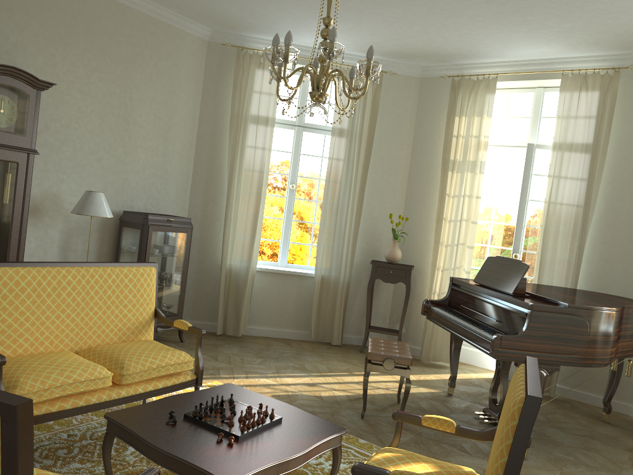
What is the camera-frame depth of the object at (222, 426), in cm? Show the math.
Edge pixels: (184, 414), (282, 418)
Physical span parallel to the image plane ≈ 50.5 cm
Span in the image = √((282 - 184)² + (418 - 414)²) = 98 px
Focal length ≈ 550 px
Depth = focal length · physical span / span in the image = 550 · 50.5 / 98 = 283.4 cm
